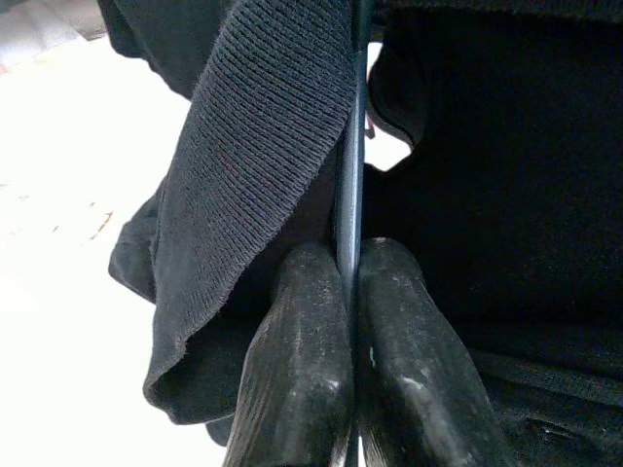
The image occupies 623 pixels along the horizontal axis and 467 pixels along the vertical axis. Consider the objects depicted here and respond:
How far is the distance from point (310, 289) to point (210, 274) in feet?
0.118

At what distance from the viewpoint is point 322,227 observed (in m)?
0.091

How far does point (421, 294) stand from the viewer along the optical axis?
0.223 ft

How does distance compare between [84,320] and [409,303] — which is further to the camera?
[84,320]

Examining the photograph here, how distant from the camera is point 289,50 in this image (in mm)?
76

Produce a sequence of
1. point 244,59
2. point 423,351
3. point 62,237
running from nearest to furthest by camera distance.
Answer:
1. point 423,351
2. point 244,59
3. point 62,237

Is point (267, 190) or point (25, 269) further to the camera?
point (25, 269)

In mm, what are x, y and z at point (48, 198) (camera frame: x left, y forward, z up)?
(609, 893, 75)

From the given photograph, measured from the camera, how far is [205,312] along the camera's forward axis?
9.6 cm

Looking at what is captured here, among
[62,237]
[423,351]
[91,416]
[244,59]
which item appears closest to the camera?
[423,351]

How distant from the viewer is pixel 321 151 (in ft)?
0.264

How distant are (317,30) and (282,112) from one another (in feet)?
0.055

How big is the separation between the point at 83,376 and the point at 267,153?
2.819 feet

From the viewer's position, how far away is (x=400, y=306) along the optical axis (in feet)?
0.210

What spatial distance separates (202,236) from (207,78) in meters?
0.037

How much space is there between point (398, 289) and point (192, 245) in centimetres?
5.7

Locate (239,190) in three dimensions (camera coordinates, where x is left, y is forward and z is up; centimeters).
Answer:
(1.7, 8.8, 0.9)

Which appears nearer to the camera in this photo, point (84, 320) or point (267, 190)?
point (267, 190)

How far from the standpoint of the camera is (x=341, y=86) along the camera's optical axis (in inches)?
3.15

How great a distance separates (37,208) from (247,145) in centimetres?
100.2

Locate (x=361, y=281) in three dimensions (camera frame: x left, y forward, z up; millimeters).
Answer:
(-9, 74, -9)

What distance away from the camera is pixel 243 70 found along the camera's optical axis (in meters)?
0.079

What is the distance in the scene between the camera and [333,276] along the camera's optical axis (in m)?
0.075
